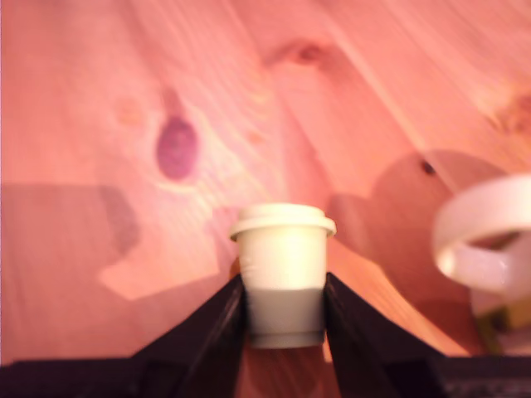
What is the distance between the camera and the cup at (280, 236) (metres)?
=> 0.115 metres.
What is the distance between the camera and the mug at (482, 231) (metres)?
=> 0.097 metres.
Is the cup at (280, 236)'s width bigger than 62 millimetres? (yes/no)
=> No.
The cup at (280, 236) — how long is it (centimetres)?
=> 4.4 centimetres.
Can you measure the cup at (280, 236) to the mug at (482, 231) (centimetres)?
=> 5.4 centimetres.
